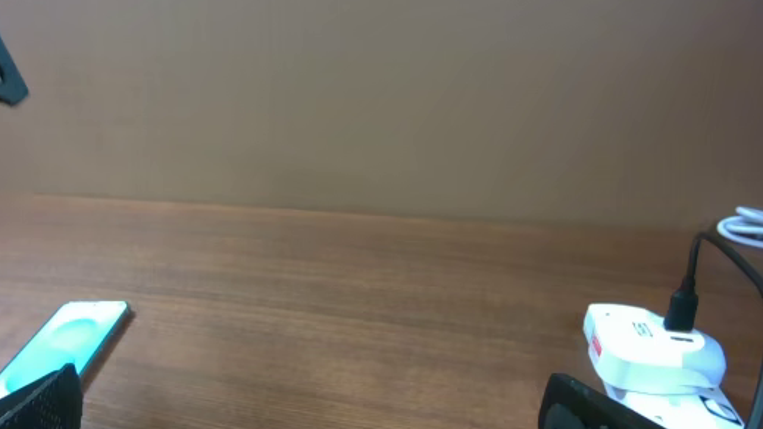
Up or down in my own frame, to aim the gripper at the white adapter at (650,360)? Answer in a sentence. It's down in the gripper's frame.
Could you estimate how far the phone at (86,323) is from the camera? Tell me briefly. Somewhere near 42.2 centimetres.
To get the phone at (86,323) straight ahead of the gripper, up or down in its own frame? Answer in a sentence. It's down.
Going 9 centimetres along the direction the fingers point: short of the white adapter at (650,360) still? yep
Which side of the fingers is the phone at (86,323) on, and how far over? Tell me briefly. Something like 20.3 centimetres to the left.
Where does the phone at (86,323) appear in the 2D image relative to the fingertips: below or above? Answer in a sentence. In the 2D image, the phone at (86,323) is above the fingertips.
